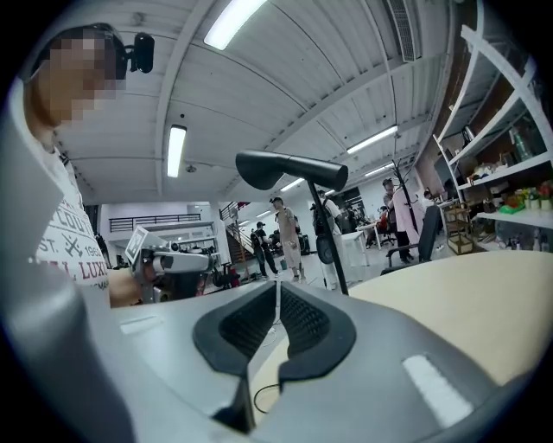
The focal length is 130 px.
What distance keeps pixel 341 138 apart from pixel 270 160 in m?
3.310

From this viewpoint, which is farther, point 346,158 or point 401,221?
point 346,158

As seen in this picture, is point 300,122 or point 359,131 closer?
point 300,122

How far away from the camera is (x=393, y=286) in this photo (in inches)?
16.55

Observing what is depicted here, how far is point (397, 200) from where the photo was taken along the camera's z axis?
1.538 m

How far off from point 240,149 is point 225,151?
30.8 centimetres

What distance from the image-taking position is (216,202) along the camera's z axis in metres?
3.907

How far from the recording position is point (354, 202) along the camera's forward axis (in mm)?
5032

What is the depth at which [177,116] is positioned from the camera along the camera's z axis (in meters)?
1.246

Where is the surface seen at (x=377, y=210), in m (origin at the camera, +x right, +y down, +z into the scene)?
(4.111, -0.334, 4.762)

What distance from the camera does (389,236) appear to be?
10.931 ft

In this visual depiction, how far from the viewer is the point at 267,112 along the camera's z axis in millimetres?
1701

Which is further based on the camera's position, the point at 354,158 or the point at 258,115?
the point at 354,158

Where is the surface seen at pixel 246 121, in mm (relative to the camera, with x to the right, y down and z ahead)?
(-548, -1582, 1794)

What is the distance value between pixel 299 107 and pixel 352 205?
4531 millimetres

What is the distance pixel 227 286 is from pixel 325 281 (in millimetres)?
2386

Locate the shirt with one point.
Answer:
(69, 250)

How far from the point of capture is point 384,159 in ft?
12.943
